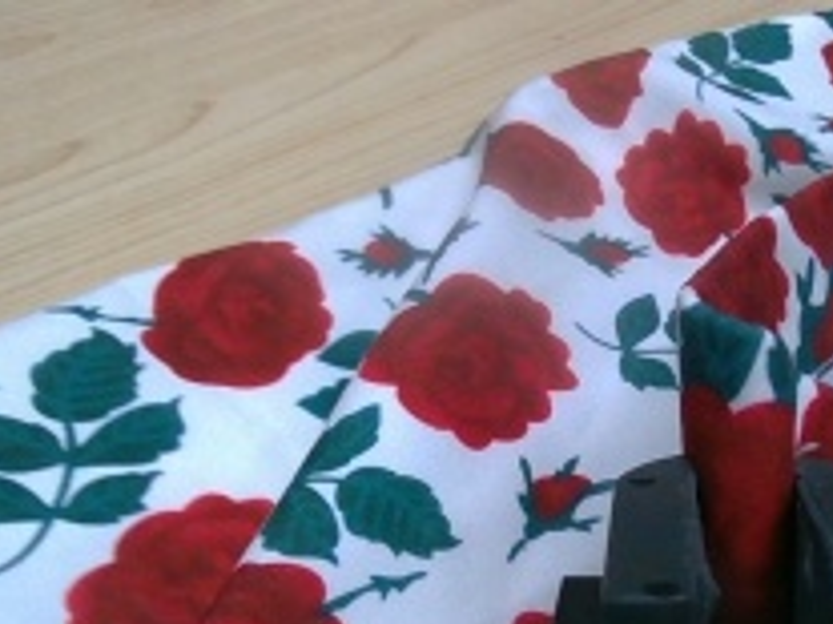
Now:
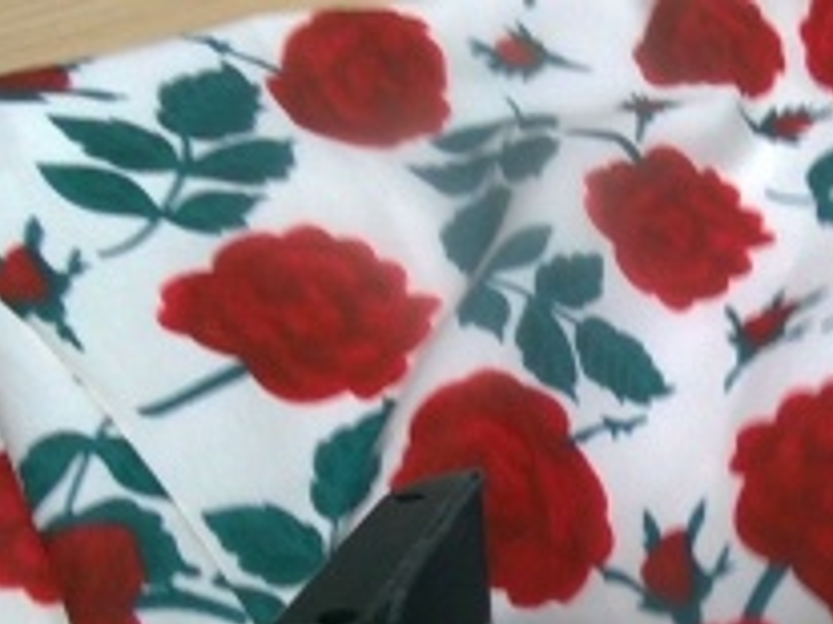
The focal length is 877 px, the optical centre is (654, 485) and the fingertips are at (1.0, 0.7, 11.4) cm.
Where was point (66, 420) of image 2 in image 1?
out of view
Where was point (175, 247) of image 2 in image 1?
[73, 546]
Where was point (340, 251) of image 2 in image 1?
[243, 512]
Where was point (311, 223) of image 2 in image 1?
[211, 490]
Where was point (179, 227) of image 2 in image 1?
[74, 523]
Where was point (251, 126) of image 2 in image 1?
[134, 393]
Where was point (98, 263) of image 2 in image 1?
out of view
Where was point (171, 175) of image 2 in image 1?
[58, 468]
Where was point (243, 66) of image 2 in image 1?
[116, 328]
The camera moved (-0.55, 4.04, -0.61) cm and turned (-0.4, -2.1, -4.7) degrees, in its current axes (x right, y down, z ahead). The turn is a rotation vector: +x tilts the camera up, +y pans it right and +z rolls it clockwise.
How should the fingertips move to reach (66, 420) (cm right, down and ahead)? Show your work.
Match in image 1: out of view, so can't triangulate
Estimated depth ≈ 13.0 cm
Right of the camera = (x - centre x) · depth / focal length = (66 - 654) · 13.0 / 877 = -8.7 cm
Down from the camera = (y - centre y) · depth / focal length = (420 - 485) · 13.0 / 877 = -1.0 cm
Offset = (right, down, depth) - fingertips = (-8.7, -1.0, 13.0) - (1.0, 0.7, 11.4) = (-9.7, -1.7, 1.6) cm
Between the fingers? no
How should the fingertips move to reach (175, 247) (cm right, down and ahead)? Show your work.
Match in image 1: (73, 546)
Lens distortion: small
With the camera's turn undone = (73, 546) rotated by (0.4, 2.1, 4.7) degrees = (116, 493)
Parallax in y = 493 - 247 = 246 px
Pixels from centre = 493 - 485 = 8 px
Depth = (focal length · move down - pixels from centre · move ahead) / parallax = (877 · 4.04 - 8 · (-0.61)) / 246 = (3543.08 - (-4.88)) / 246 = 3547.96 / 246 = 14.4 cm
Right of the camera = (x - centre x) · depth / focal length = (175 - 654) · 14.4 / 877 = -7.9 cm
Down from the camera = (y - centre y) · depth / focal length = (247 - 485) · 14.4 / 877 = -3.9 cm
Offset = (right, down, depth) - fingertips = (-7.9, -3.9, 14.4) - (1.0, 0.7, 11.4) = (-8.9, -4.6, 3.0) cm
Between the fingers? no
